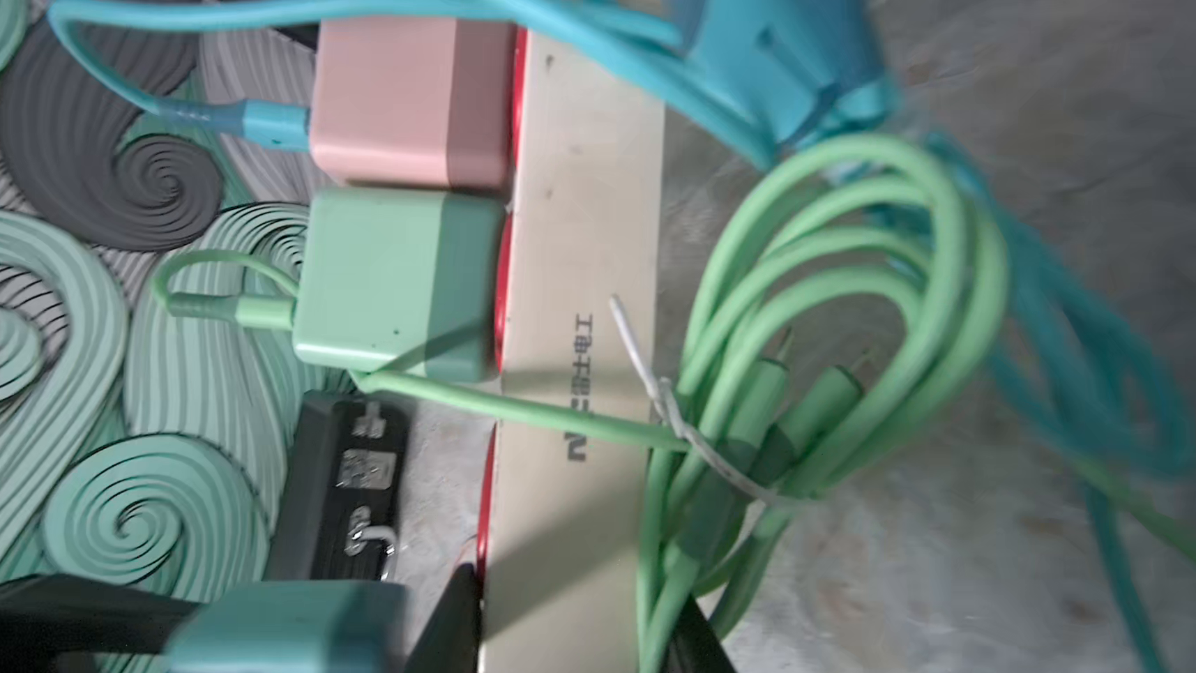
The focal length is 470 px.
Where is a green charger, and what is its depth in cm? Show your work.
Location: (393, 288)
Opposite edges: (318, 364), (337, 187)
Span in pixels = √((337 − 318)² + (364 − 187)²) = 178 px
Physical span ≈ 3.7 cm
Depth = focal length × physical span / span in pixels = 470 × 3.7 / 178 = 9.8 cm
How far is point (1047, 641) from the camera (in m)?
0.112
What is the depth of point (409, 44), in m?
0.095
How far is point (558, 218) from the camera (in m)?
0.087
